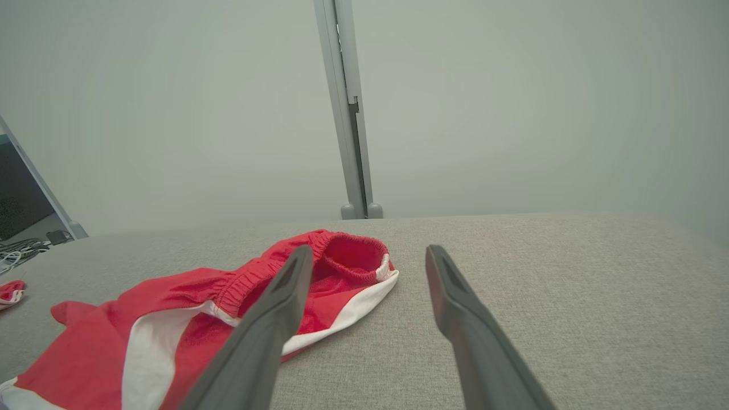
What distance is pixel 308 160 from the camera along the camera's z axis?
71.7 centimetres

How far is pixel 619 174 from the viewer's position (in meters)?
0.619

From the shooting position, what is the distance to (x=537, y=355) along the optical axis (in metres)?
0.206

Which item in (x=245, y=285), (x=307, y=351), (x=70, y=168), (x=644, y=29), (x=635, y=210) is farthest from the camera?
(x=70, y=168)

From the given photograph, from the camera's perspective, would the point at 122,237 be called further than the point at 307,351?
Yes

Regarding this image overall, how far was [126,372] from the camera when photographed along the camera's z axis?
6.61 inches

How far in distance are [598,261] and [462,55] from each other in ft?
1.515

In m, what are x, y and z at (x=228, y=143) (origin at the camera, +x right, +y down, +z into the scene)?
(-0.347, -0.217, 0.720)

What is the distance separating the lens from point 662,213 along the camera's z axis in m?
0.643

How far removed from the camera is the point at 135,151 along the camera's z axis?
0.764 metres

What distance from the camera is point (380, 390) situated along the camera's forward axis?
0.196 m

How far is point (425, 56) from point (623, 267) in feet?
1.640

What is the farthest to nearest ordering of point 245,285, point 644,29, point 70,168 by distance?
point 70,168
point 644,29
point 245,285

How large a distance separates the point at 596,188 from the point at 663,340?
571 millimetres

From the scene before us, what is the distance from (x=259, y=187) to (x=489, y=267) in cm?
65.6

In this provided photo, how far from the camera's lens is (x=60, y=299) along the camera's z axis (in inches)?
13.16

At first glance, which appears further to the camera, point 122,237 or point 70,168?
point 70,168

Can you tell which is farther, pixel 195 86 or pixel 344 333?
pixel 195 86

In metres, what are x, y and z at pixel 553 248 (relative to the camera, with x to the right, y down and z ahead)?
(0.216, 0.023, 0.316)

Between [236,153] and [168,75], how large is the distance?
225 mm

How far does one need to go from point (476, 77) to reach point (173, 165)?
0.799 metres

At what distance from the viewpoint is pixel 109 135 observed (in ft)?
2.455

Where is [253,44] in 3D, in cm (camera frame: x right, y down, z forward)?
(-23.5, -39.3, 59.2)
